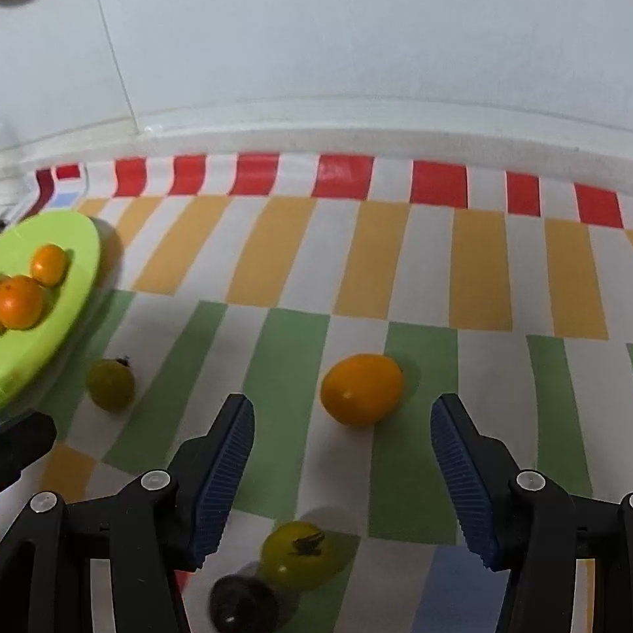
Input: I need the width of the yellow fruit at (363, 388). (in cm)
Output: approximately 3.7 cm
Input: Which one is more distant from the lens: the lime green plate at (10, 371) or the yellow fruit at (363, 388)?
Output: the lime green plate
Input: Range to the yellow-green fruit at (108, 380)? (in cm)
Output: approximately 18.1 cm
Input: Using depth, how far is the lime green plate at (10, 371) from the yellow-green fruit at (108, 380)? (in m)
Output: approximately 0.105 m
